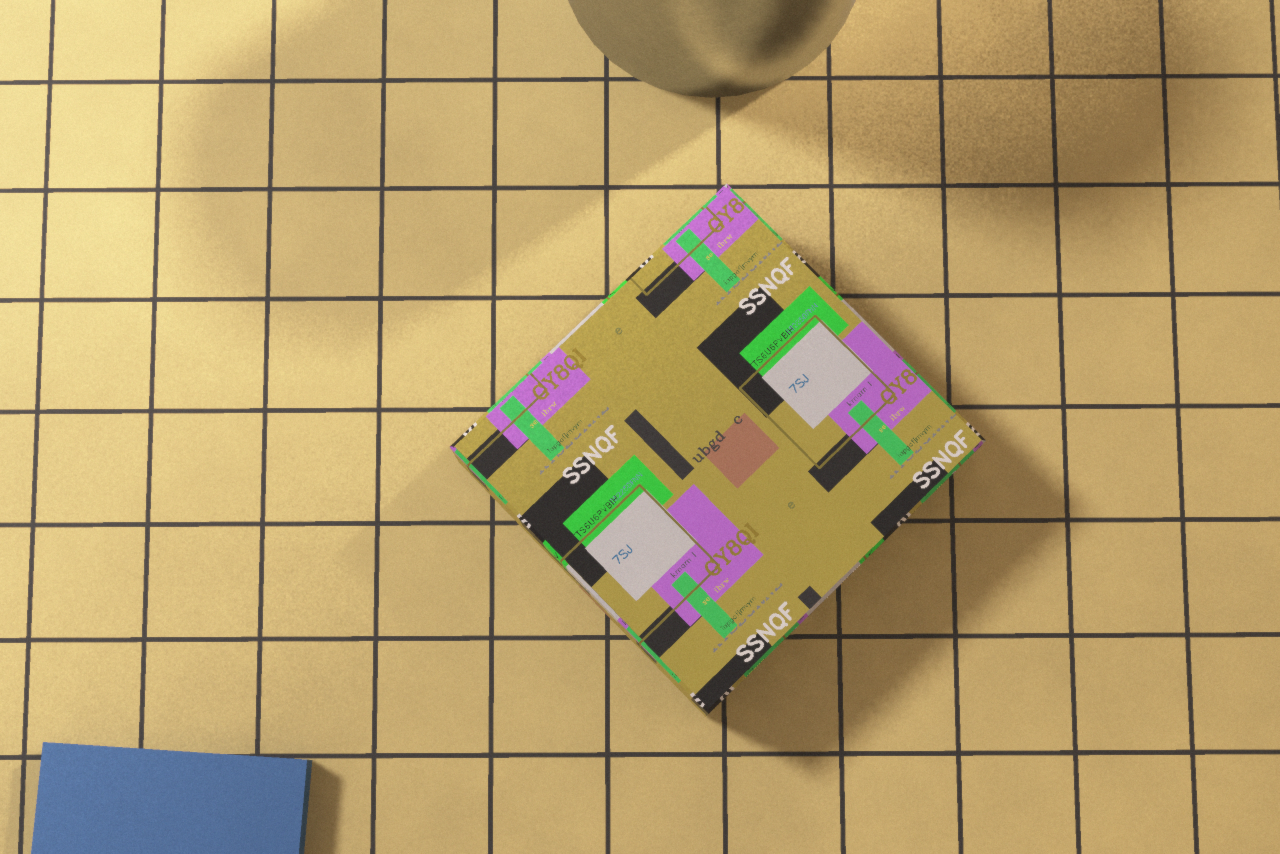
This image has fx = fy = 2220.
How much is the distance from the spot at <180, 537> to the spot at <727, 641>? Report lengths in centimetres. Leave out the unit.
13.0
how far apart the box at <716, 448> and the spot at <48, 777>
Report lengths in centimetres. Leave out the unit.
16.6
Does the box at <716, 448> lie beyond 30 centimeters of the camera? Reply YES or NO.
YES
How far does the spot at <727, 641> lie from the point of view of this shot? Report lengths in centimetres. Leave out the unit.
48.0
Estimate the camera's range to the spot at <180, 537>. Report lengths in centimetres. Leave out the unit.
51.1
